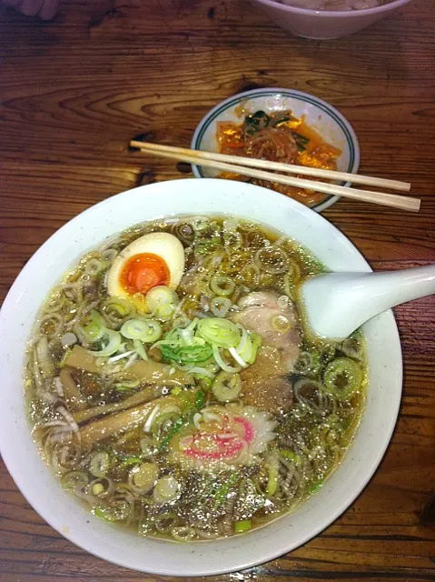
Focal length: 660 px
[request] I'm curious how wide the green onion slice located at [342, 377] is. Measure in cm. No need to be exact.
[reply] 2
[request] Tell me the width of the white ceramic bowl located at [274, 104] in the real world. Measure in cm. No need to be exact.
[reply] 11
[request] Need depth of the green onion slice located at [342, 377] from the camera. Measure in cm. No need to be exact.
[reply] 36
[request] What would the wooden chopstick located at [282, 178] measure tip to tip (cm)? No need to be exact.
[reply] 18
